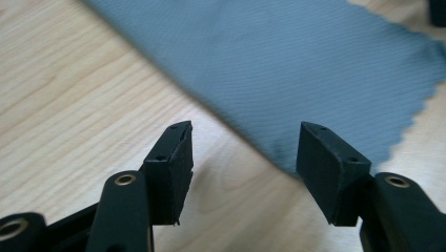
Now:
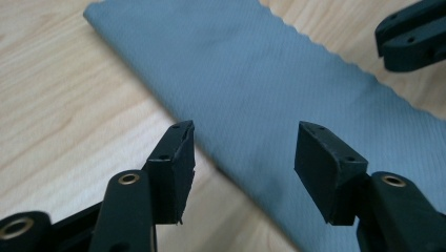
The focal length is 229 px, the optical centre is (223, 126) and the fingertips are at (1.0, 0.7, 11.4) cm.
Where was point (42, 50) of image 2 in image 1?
[35, 20]
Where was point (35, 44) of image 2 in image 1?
[30, 15]
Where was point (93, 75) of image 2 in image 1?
[78, 37]
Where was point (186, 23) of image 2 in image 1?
out of view
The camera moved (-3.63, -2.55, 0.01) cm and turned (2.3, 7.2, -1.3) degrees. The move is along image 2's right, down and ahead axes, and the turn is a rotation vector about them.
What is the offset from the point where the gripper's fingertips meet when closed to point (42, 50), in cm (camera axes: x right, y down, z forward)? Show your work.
In image 1: (35, 20)
Lens distortion: small
Without the rotation = (35, 20) rotated by (-2.3, -7.2, 1.3) degrees = (-12, 14)
Disparity in x = -12 - 42 = -54 px
Pixels from centre = -12 - 223 = -235 px
Depth = (focal length · move right - pixels from centre · move ahead) / disparity = (229 · (-3.63) - (-235) · 0.01) / (-54) = (-831.27 - (-2.35)) / (-54) = -828.92 / (-54) = 15.4 cm
Right of the camera = (x - centre x) · depth / focal length = (42 - 223) · 15.4 / 229 = -12.2 cm
Down from the camera = (y - centre y) · depth / focal length = (50 - 126) · 15.4 / 229 = -5.1 cm
Offset = (right, down, depth) - fingertips = (-12.2, -5.1, 15.4) - (1.0, 0.7, 11.4) = (-13.2, -5.8, 4.0) cm
Between the fingers? no
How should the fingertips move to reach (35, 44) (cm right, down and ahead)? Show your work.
In image 1: (30, 15)
Lens distortion: small
Without the rotation = (30, 15) rotated by (-2.3, -7.2, 1.3) degrees = (-18, 8)
Disparity in x = -18 - 35 = -53 px
Pixels from centre = -18 - 223 = -241 px
Depth = (focal length · move right - pixels from centre · move ahead) / disparity = (229 · (-3.63) - (-241) · 0.01) / (-53) = (-831.27 - (-2.41)) / (-53) = -828.86 / (-53) = 15.6 cm
Right of the camera = (x - centre x) · depth / focal length = (35 - 223) · 15.6 / 229 = -12.8 cm
Down from the camera = (y - centre y) · depth / focal length = (44 - 126) · 15.6 / 229 = -5.6 cm
Offset = (right, down, depth) - fingertips = (-12.8, -5.6, 15.6) - (1.0, 0.7, 11.4) = (-13.8, -6.3, 4.2) cm
Between the fingers? no
